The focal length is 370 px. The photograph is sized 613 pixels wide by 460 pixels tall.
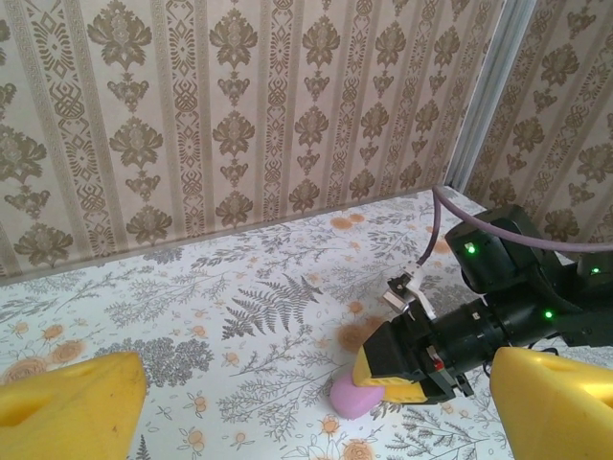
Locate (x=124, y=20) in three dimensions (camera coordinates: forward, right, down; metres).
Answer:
(0.436, -0.219, -0.248)

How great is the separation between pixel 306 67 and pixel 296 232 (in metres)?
0.270

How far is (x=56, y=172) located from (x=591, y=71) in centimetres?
86.7

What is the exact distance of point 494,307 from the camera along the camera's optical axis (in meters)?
0.340

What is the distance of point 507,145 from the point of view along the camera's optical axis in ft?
2.658

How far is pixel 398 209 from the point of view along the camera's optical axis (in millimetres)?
764

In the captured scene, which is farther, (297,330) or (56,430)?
(297,330)

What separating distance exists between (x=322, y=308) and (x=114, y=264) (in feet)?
1.008

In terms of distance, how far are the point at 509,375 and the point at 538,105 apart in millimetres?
817

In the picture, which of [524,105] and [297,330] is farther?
[524,105]

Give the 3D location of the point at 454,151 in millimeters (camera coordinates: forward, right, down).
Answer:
(893, 347, -189)

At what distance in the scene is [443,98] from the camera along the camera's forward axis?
776 mm

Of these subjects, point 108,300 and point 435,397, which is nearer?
point 435,397

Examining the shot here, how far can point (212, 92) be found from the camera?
0.531 metres

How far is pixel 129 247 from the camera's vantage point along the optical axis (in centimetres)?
59.5

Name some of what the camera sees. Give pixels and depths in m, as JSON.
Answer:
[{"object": "case", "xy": [353, 395], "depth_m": 0.379}]

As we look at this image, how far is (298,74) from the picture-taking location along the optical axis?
583mm

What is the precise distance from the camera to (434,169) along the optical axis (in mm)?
889
